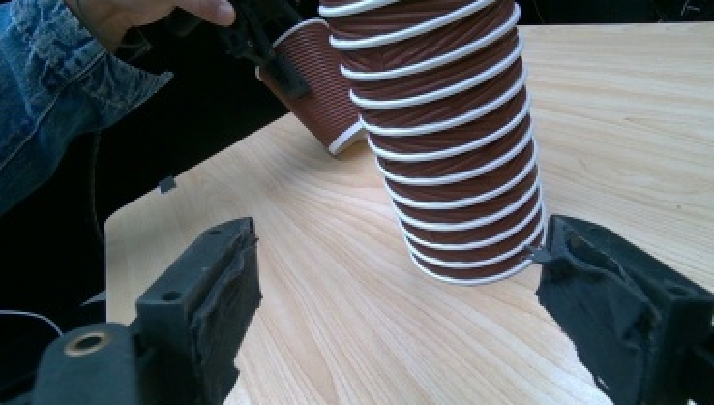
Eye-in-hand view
The spot at (682,301) lies at roughly 6.2 centimeters from the camera.
With the spot at (612,82) set to zero depth, the spot at (146,231) sits at 9.0 centimeters.
From where the picture was taken, the spot at (384,53) is about 18.0 centimeters away.
Taking the spot at (16,186) as the reference, the spot at (654,35) is farther away by 7.4 centimeters.
